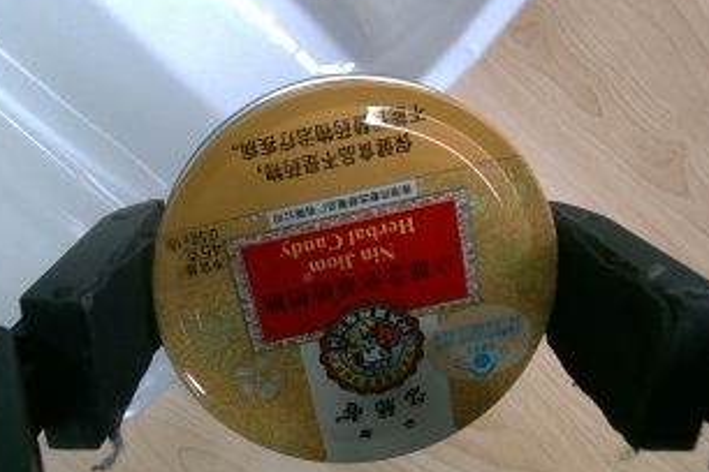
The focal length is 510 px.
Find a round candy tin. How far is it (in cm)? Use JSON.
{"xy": [357, 255], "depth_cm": 8.1}
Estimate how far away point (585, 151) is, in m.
0.259
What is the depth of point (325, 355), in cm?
8.4
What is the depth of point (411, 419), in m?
0.087
